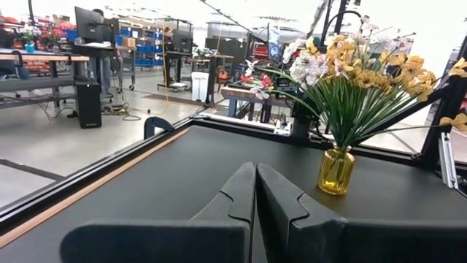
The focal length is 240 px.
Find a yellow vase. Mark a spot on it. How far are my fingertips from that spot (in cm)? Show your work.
Where the fingertips would meet: at (257, 174), depth ≈ 11.0 cm
Yellow vase: at (336, 169), depth ≈ 47.2 cm
Forward = object depth - fingertip depth = 47.2 - 11.0 = 36.2 cm
Right of the fingertips ≈ 19.2 cm
Down from the fingertips ≈ 5.4 cm
Distance = √(forward² + right² + down²) = √(36.2² + 19.2² + 5.4²) = 41.3 cm
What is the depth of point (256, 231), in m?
0.35
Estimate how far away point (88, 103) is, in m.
3.17
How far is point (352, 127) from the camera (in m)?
0.44
